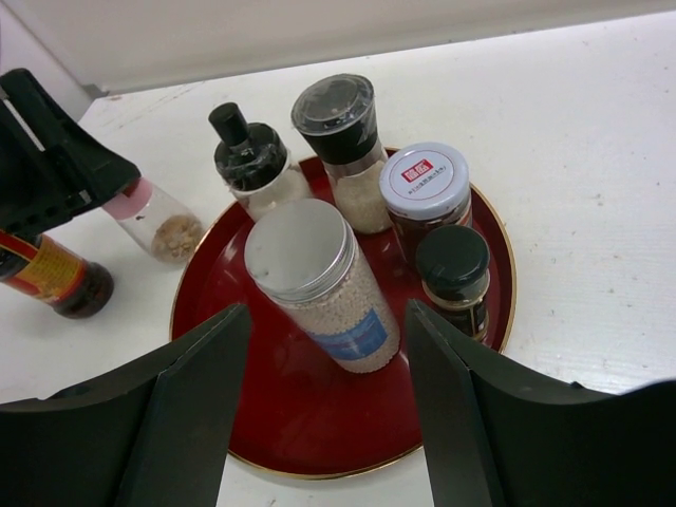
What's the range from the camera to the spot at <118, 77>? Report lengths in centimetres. 74.2 centimetres.
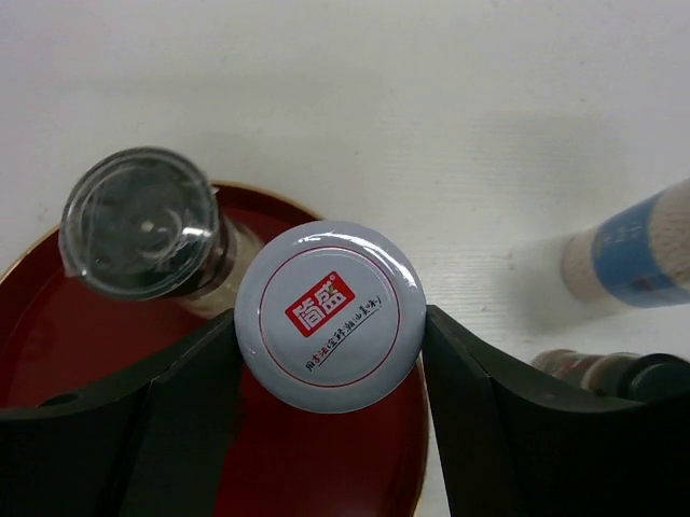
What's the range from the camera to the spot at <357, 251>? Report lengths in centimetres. 13.5 centimetres.
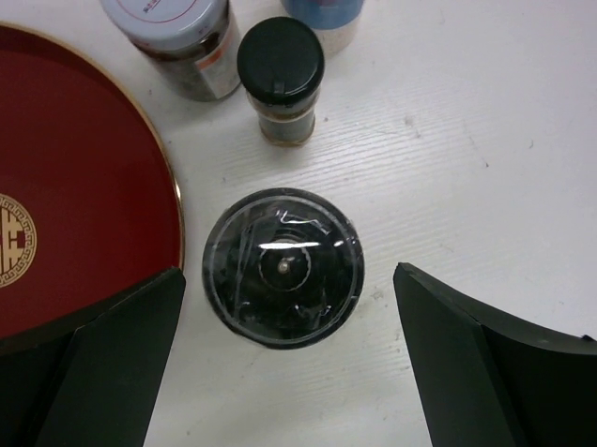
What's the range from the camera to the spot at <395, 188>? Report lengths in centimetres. 27.4 centimetres.
